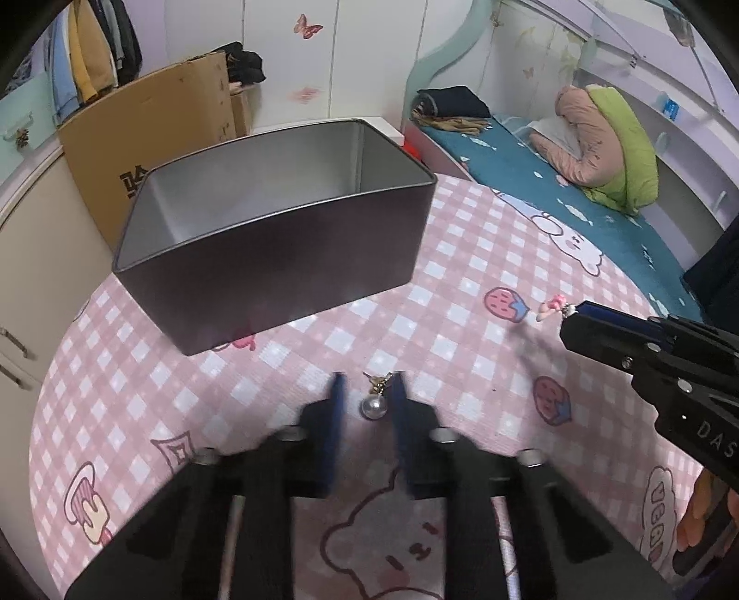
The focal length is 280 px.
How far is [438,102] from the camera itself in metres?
0.992

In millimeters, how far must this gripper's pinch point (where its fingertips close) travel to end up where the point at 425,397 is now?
27

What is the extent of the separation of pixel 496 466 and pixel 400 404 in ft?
0.137

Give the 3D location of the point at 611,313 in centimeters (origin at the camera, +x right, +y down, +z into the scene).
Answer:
(12.1, 0.2, 10.5)

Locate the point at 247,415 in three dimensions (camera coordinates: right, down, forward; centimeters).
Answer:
(-5.8, 4.9, 11.8)

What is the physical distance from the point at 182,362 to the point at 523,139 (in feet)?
5.545

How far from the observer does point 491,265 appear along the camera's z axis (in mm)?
187

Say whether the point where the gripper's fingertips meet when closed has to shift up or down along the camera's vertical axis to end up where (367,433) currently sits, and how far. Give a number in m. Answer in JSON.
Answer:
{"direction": "down", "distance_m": 0.021}

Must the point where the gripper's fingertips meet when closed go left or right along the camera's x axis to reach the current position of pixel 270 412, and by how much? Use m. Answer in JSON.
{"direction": "left", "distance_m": 0.046}

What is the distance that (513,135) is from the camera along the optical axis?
123.3cm

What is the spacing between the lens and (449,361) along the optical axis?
14.3 cm

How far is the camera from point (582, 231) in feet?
2.511

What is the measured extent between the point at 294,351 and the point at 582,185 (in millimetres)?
1412

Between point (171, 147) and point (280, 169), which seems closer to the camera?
point (280, 169)

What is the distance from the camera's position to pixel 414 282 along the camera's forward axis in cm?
17.1

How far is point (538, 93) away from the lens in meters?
1.159

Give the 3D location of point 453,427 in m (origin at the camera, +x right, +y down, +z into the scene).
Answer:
(0.039, 0.056, 0.123)

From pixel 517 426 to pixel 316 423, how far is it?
0.102 metres

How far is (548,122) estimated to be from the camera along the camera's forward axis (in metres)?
1.003

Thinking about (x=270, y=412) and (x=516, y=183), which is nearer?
(x=270, y=412)

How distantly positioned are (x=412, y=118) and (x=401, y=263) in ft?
4.572

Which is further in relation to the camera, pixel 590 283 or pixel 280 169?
pixel 590 283

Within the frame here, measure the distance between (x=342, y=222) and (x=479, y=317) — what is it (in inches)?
3.88

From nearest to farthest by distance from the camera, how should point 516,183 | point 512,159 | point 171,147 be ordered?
point 171,147, point 516,183, point 512,159

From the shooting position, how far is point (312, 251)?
116mm

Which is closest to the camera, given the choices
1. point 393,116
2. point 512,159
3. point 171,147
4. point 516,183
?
point 171,147

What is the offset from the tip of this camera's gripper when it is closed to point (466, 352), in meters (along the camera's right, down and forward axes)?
(0.051, -0.011, 0.016)
